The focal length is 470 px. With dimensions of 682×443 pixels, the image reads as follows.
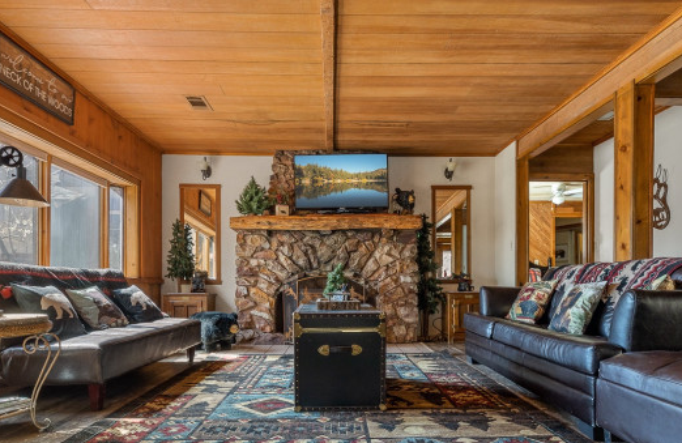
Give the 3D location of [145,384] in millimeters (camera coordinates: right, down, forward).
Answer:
(-1379, 1159, 3227)

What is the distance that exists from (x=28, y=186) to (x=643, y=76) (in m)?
3.89

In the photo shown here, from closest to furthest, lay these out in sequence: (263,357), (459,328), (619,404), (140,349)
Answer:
(619,404) < (140,349) < (263,357) < (459,328)

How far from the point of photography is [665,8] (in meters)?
2.88

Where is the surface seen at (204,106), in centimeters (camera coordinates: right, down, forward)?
(-129, -106, 450)

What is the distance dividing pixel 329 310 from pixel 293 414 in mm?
611

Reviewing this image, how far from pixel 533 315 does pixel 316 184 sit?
126 inches

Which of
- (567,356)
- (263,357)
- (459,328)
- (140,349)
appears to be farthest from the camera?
(459,328)

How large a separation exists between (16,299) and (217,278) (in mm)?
3218

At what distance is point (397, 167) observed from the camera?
619cm

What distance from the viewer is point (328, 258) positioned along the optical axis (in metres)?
5.63

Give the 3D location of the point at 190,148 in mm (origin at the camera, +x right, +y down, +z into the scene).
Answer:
(-1890, -895, 5949)

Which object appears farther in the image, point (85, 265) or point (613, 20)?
point (85, 265)

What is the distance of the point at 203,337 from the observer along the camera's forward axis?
15.4ft

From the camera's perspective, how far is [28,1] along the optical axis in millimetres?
2801

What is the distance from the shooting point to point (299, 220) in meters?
5.48

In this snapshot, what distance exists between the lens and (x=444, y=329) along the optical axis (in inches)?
227

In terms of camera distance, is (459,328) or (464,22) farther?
(459,328)

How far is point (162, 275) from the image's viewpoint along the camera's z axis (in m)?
5.94

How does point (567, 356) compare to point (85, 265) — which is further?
point (85, 265)

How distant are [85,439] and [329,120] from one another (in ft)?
11.7

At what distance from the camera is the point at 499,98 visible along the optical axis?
434 cm

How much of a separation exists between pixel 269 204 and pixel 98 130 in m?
2.01
